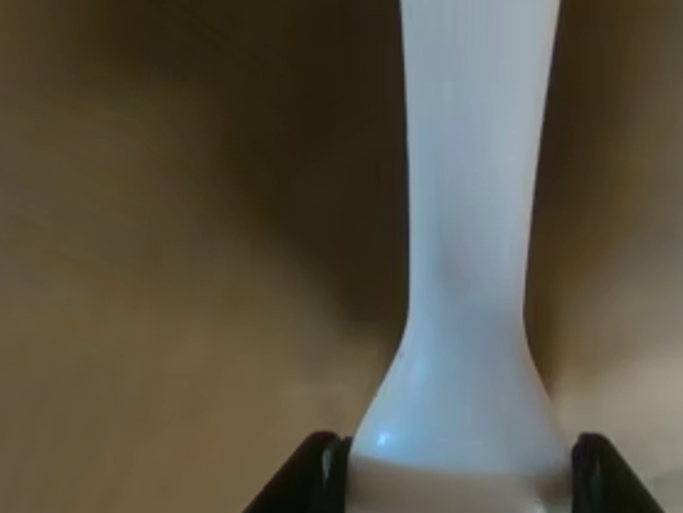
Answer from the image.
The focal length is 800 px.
In terms of distance to the camera, between the spot at pixel (457, 193) and the spot at pixel (53, 252) the larger belongs to the spot at pixel (53, 252).
The distance between the camera and the spot at pixel (245, 117) comes out to 10.0 centimetres.
Measured point to point, the spot at pixel (124, 450) and the spot at pixel (388, 398) are 6.2 centimetres apart.
Measured from the camera, the farther of the spot at pixel (506, 77) and the spot at pixel (124, 450) is the spot at pixel (124, 450).
The straight-line distance between the spot at pixel (245, 117) and the spot at pixel (53, 252) is 3.9 centimetres.
Checking the spot at pixel (388, 398) against the spot at pixel (124, 477), the one with less depth is the spot at pixel (388, 398).
As the crow flies, the spot at pixel (457, 193) to the spot at pixel (506, 77) is 1.3 centimetres.
